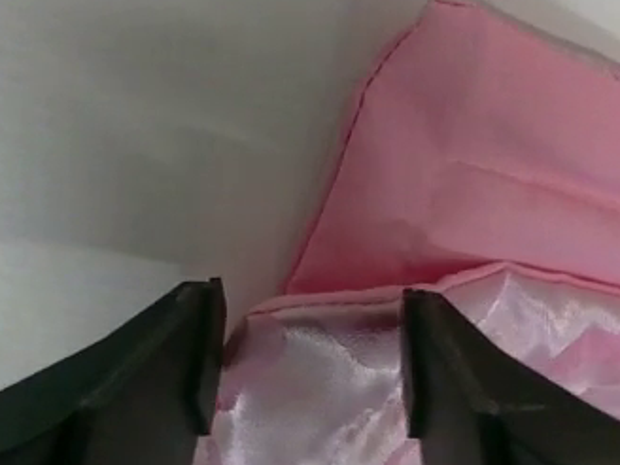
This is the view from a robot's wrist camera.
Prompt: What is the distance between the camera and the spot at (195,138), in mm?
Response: It's about 147 mm away.

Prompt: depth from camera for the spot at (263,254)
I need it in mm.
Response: It's roughly 163 mm from the lens.

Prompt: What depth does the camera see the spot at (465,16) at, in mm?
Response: It's about 149 mm away.

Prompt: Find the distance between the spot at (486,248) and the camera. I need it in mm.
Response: That's 170 mm.

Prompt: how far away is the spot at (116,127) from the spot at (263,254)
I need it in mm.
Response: My estimate is 42 mm.

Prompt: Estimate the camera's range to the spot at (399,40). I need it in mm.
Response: Roughly 148 mm.

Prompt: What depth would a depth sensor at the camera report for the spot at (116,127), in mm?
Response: Its depth is about 142 mm.

